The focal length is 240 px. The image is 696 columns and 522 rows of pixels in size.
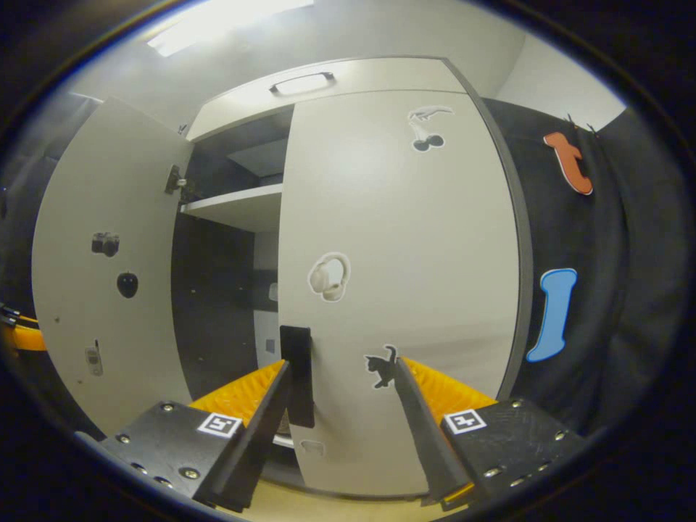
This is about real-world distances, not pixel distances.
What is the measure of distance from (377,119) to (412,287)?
22.4cm

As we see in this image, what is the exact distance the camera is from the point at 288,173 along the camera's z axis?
246 mm

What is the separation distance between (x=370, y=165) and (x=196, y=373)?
495 millimetres

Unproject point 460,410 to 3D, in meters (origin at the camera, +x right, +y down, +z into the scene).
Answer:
(0.051, 0.075, 0.075)

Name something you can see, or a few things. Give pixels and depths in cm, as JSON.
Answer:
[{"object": "shelf", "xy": [235, 206], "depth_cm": 34.0}, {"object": "black handle", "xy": [298, 373], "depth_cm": 19.5}]

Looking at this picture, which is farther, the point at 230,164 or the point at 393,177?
the point at 230,164

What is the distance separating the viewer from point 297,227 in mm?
236

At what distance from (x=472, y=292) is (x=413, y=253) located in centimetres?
7.0

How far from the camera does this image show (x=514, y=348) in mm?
176

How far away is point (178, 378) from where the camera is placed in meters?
0.273

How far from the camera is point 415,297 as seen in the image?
0.205 m

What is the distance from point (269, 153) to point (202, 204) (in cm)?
19.6

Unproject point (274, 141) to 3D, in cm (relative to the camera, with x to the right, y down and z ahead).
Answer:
(-13.6, -25.6, 37.0)

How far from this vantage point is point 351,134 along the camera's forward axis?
0.235 meters

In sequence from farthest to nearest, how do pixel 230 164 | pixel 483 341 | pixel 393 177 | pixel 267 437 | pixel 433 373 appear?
pixel 230 164, pixel 393 177, pixel 483 341, pixel 433 373, pixel 267 437

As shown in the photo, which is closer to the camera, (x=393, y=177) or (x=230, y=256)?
(x=393, y=177)

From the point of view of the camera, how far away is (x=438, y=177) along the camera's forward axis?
0.685 feet

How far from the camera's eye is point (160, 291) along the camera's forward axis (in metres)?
0.277
